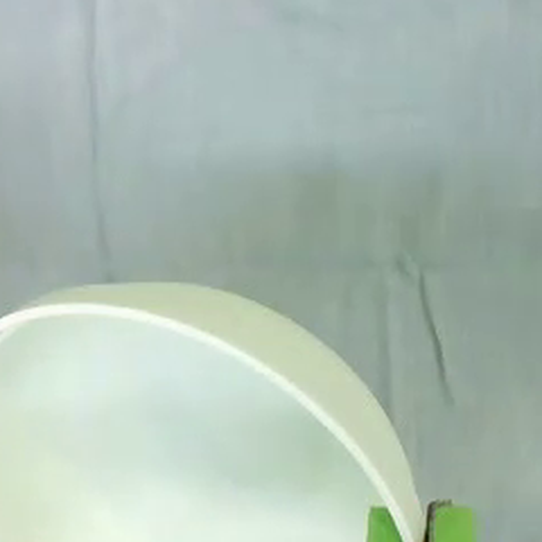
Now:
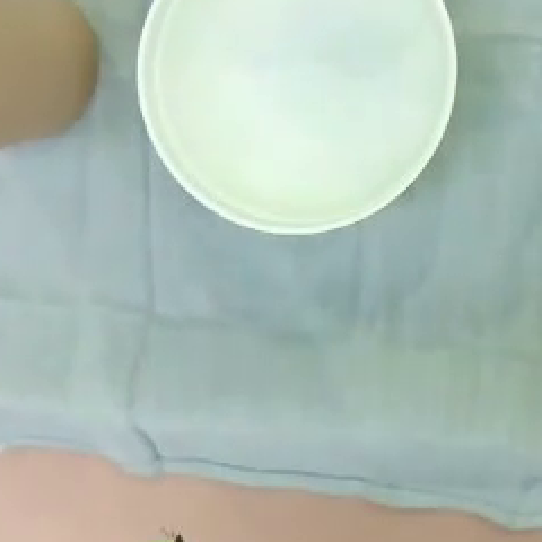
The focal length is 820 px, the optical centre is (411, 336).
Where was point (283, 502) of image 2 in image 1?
out of view
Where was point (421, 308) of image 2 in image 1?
hidden
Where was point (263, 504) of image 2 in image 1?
out of view
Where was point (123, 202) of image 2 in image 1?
hidden
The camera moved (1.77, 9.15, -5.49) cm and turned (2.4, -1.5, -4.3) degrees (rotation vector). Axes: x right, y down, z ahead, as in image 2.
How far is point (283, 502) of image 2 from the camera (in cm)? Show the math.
In image 1: out of view, so can't triangulate
Depth: about 38.5 cm
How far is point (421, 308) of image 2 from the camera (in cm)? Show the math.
In image 1: hidden, so can't triangulate
Depth: about 33.7 cm
